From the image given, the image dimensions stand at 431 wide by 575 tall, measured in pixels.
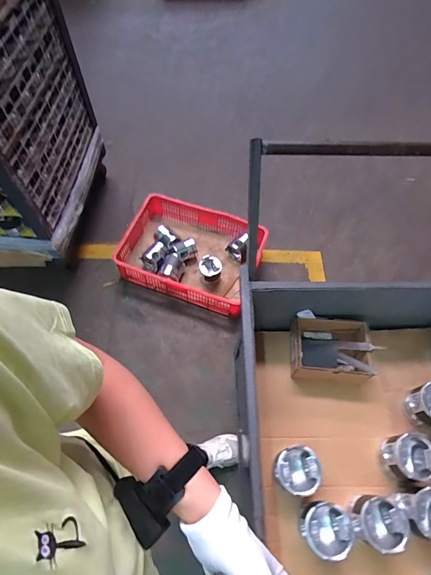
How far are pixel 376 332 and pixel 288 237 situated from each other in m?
0.957

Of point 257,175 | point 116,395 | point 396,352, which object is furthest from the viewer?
point 396,352

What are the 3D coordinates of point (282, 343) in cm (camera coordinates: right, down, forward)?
(20.2, 16.7, 100.8)

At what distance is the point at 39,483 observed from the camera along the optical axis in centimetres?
19.1

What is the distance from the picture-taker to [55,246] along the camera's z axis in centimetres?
133.5

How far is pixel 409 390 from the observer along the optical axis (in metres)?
0.927

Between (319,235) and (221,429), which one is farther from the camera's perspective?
(319,235)

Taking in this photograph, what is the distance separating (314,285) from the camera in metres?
0.849

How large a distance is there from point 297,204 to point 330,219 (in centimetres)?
20.6

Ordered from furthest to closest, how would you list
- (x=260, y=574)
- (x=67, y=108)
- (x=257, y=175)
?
(x=67, y=108) → (x=257, y=175) → (x=260, y=574)

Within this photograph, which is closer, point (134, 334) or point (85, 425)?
point (85, 425)

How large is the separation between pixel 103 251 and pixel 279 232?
955 millimetres

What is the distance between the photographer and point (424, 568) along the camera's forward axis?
739 mm

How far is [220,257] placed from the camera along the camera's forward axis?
165.4 cm

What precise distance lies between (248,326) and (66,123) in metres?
1.133

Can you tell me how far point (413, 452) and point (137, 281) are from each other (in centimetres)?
118.6

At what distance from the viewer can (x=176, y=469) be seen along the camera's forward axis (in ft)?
1.133

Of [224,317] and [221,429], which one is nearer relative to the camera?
[221,429]

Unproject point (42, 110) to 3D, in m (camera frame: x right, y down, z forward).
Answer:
(-0.592, -0.609, 1.155)

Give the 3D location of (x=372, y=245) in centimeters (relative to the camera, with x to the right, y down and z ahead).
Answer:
(81.7, -21.6, 175.2)

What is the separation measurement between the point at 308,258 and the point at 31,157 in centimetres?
122.9

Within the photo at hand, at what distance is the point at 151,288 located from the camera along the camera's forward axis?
5.102ft

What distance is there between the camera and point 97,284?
60.42 inches
